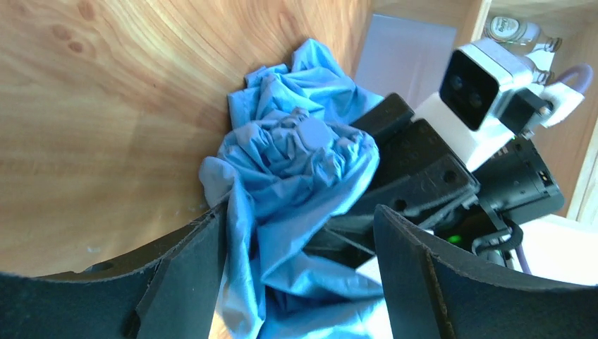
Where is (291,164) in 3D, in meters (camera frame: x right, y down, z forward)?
(-0.007, -0.004, 0.165)

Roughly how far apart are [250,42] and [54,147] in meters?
0.13

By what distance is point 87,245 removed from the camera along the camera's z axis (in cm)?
11.5

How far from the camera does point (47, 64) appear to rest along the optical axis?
84mm

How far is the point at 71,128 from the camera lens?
96 millimetres

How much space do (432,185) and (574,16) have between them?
2.124 ft

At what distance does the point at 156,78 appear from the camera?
0.410ft

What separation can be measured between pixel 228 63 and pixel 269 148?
5.7 centimetres

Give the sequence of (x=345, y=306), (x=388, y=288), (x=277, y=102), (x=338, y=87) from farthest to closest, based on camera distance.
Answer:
(x=338, y=87)
(x=277, y=102)
(x=345, y=306)
(x=388, y=288)

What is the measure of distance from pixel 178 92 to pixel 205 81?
2.2cm

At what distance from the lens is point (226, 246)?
5.33 inches

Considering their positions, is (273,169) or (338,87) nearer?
(273,169)

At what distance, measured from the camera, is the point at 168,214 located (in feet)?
0.52

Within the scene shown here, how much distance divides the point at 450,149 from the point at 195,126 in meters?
0.15

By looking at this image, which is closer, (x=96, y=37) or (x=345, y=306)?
(x=96, y=37)

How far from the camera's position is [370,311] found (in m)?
0.14

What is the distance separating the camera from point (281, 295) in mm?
156

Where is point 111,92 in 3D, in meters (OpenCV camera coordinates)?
(-0.068, -0.028, 0.106)

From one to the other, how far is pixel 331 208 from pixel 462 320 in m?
0.09

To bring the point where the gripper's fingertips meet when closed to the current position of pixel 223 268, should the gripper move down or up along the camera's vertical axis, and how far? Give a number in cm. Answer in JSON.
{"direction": "down", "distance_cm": 2.5}

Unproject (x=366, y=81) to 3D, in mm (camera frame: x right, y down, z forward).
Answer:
(158, -233, 781)

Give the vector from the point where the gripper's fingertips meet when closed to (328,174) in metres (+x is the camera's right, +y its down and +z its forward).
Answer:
(0.014, -0.016, 0.007)

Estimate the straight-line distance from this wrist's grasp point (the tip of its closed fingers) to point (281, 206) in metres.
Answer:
0.01

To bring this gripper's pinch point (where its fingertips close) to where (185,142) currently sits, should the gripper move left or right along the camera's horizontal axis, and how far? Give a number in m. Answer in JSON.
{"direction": "left", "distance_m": 0.060}

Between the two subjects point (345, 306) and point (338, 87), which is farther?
point (338, 87)

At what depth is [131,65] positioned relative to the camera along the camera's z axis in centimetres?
11.1

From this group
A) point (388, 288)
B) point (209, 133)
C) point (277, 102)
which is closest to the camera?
point (388, 288)
